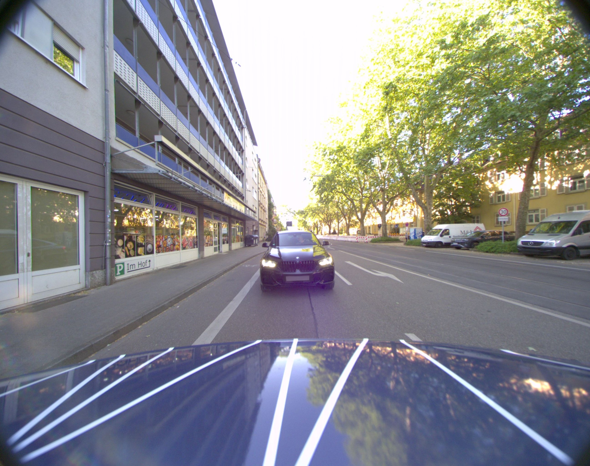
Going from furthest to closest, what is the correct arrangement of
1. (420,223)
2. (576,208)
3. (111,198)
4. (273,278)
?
(420,223) → (576,208) → (111,198) → (273,278)

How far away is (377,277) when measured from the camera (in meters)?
7.73

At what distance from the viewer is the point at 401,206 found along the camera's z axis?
49.8 m

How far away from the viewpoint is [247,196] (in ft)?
86.7

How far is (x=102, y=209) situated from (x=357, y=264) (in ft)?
33.7

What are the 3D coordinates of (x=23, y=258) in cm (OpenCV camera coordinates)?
(-525, 44, 399)

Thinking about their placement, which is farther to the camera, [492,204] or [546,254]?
[492,204]

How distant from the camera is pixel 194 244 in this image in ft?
37.2

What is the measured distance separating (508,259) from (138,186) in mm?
19103

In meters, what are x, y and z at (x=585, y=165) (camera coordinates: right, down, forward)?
(27.04, -6.52, 19.38)

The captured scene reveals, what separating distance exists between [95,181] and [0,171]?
1.82 meters

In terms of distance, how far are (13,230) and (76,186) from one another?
150 centimetres

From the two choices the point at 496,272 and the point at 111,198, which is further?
the point at 496,272

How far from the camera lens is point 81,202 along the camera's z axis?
509cm

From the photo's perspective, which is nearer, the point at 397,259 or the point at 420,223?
the point at 397,259

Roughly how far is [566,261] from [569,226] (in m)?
3.36

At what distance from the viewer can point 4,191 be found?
3.78m

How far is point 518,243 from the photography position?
492 inches

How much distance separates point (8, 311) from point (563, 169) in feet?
123

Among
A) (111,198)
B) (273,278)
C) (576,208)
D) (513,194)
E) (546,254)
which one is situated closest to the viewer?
(273,278)

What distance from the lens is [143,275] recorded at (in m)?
7.31

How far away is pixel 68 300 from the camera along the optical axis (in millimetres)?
4722

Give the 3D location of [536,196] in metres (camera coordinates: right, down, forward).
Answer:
(27.19, -4.37, 23.42)
